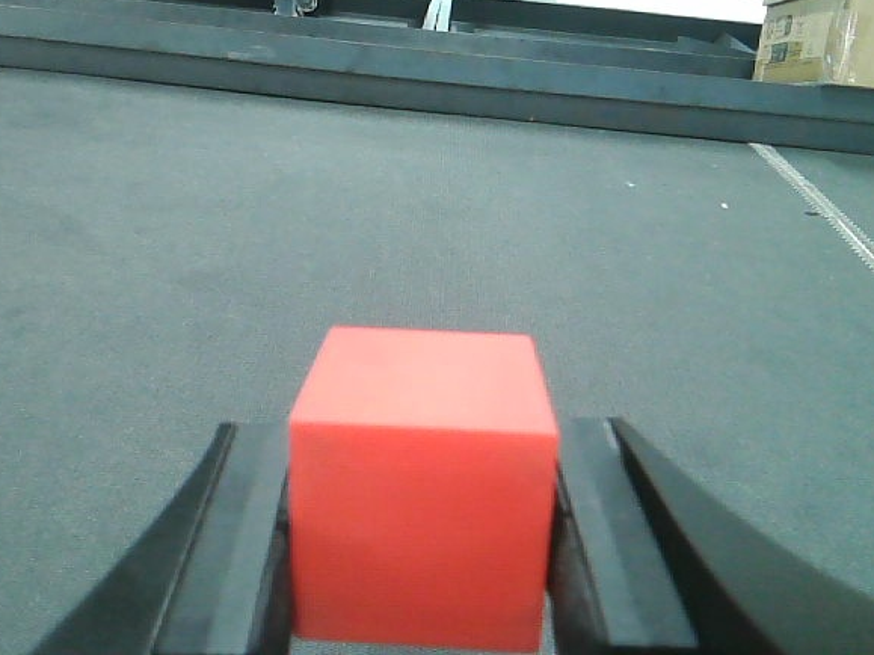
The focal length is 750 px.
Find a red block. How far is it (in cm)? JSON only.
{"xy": [423, 452], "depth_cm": 9.0}
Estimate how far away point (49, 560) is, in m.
0.338
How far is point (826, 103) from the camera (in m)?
0.884
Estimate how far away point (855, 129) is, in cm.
90.0
